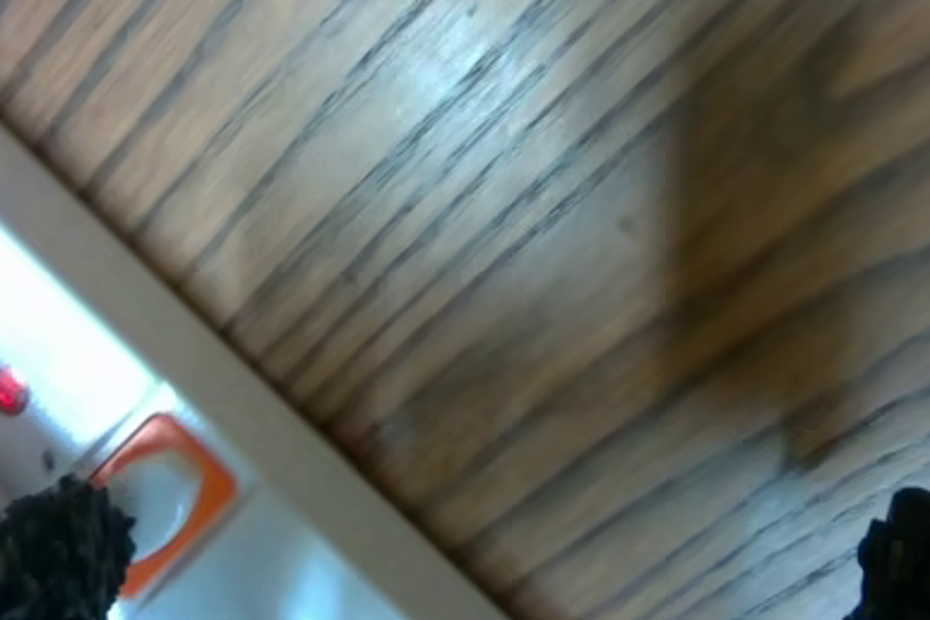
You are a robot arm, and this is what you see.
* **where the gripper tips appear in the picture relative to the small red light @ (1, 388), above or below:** Below.
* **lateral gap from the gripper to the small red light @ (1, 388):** Left 0.064 m.
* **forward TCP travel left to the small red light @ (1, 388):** 0.010 m.
